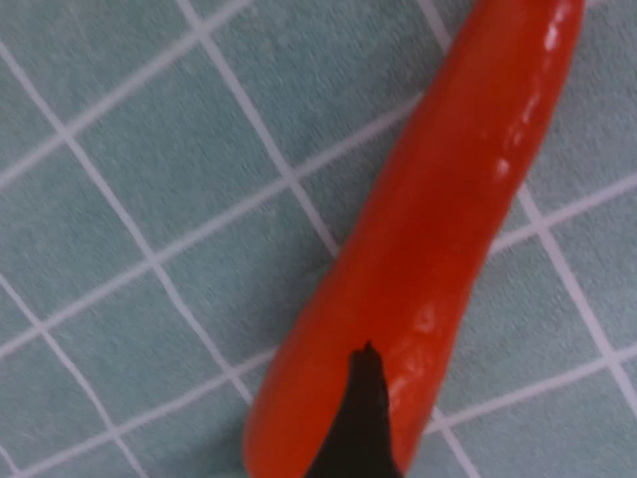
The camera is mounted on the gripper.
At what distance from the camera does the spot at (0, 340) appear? 19.3 centimetres
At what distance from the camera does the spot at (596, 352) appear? 15.6 centimetres
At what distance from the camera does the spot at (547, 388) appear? 16.2 centimetres
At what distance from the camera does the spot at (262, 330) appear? 17.5 centimetres
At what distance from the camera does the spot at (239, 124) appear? 15.5 centimetres
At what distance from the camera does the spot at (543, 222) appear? 14.9 centimetres
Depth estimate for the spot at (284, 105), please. 15.1 centimetres
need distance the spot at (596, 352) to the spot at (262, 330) 8.9 centimetres
